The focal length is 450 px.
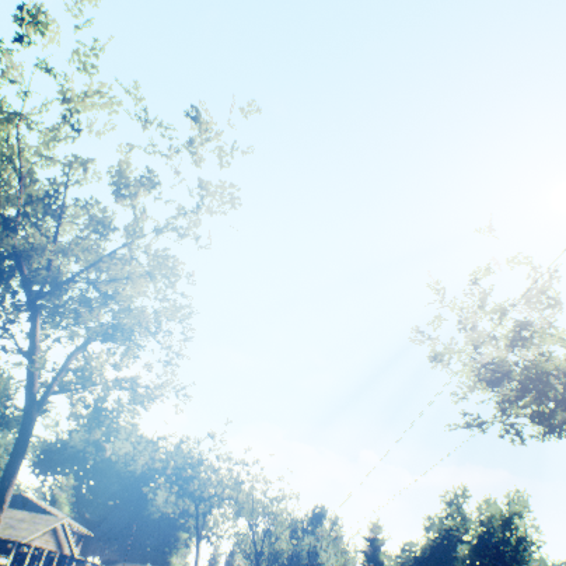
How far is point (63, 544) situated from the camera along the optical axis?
110 feet

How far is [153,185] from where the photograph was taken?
58.8 feet

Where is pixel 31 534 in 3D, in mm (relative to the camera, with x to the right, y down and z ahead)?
(-17006, 17071, 27741)

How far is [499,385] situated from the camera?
23.3 meters

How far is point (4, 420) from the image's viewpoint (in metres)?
62.9

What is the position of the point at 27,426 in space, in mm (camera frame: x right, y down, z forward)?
(-10287, 5848, 16959)

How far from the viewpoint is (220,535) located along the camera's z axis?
58302 millimetres

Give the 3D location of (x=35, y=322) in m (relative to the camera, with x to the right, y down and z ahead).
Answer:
(-10.72, 1.85, 18.77)

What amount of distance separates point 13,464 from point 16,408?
60.4 meters

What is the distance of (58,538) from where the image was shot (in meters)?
32.5

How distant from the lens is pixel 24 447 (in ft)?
54.3

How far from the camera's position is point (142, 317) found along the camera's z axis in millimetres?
17708

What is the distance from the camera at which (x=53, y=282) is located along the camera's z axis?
1704cm
